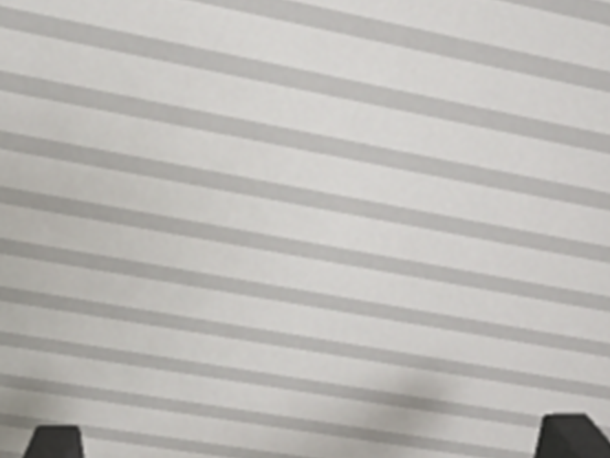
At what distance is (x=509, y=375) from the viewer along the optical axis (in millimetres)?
106

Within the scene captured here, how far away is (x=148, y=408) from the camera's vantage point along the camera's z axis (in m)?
0.097

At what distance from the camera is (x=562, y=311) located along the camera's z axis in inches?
4.00

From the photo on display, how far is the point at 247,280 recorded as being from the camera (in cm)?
8.9

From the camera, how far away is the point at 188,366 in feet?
0.310

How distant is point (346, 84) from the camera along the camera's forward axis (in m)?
0.078

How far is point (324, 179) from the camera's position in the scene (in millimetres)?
84
